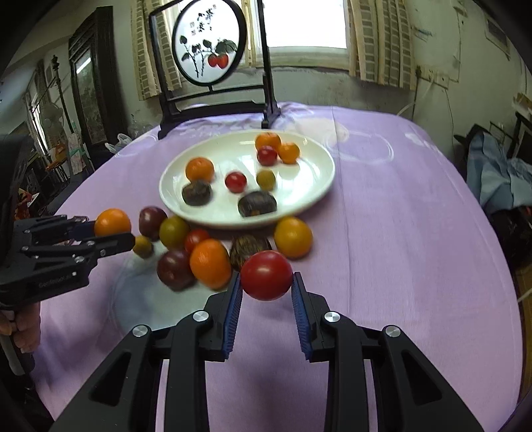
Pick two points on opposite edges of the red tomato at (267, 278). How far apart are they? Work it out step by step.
Actual span ≈ 2.9 cm
Edges: (257, 252), (275, 299)
Span in pixels = √((275 − 257)² + (299 − 252)²) = 50 px
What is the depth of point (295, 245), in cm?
18.6
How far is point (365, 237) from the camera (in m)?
0.208
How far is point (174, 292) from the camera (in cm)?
18.3
